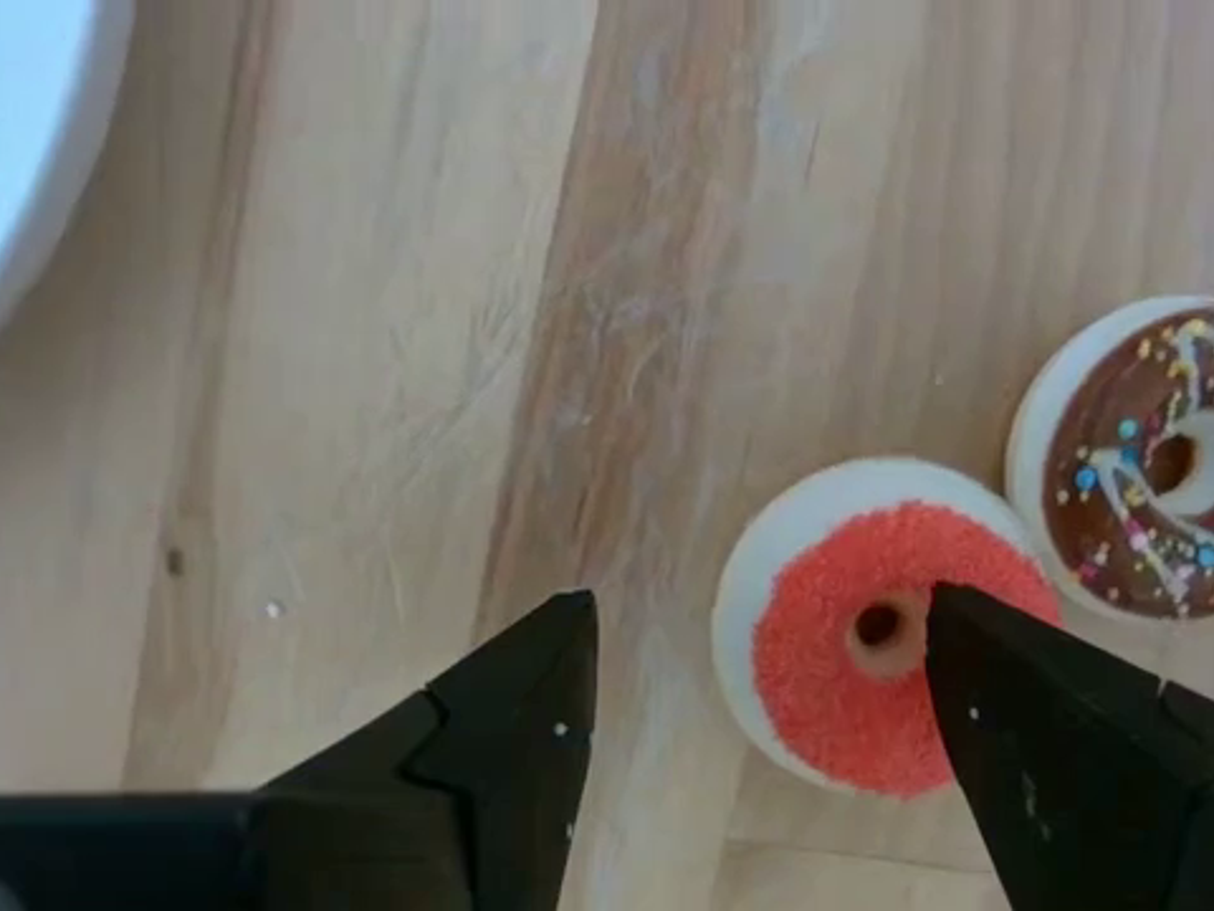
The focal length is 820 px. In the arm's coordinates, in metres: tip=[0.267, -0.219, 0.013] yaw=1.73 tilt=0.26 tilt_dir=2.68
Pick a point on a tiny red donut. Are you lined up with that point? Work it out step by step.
Tiny red donut: pixel (881, 661)
Going straight down, the gripper lands at: (743, 590)
Error right in the picture ≈ 0.019 m
Error up in the picture ≈ -0.010 m
Picture right, in the arm's axes = (cos(yaw), sin(yaw)) = (cos(1.73), sin(1.73)) = (-0.159, 0.987)
Picture up, in the arm's axes = (-sin(yaw), cos(yaw)) = (-0.987, -0.159)
Move = error right × picture right + error up × picture up = 0.019 × (-0.159, 0.987) + (-0.010) × (-0.987, -0.159) = (0.007, 0.020) m
Goal = tip + move = (0.267, -0.219) + (0.007, 0.020) = (0.274, -0.199) m
Length of the move = √(0.007² + 0.020²) = 0.021 m
Lined up (within 0.02 m)? 0.021 ≥ 0.02, so no
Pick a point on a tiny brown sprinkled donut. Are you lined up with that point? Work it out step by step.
Tiny brown sprinkled donut: pixel (1182, 461)
Going straight down, the gripper lands at: (743, 590)
Error right in the picture ≈ 0.068 m
Error up in the picture ≈ 0.016 m
Picture right, in the arm's axes = (cos(yaw), sin(yaw)) = (cos(1.73), sin(1.73)) = (-0.159, 0.987)
Picture up, in the arm's axes = (-sin(yaw), cos(yaw)) = (-0.987, -0.159)
Move = error right × picture right + error up × picture up = 0.068 × (-0.159, 0.987) + 0.016 × (-0.987, -0.159) = (-0.027, 0.065) m
Goal = tip + move = (0.267, -0.219) + (-0.027, 0.065) = (0.240, -0.154) m
Length of the move = √((-0.027)² + 0.065²) = 0.070 m
Lined up (within 0.02 m)? 0.070 ≥ 0.02, so no
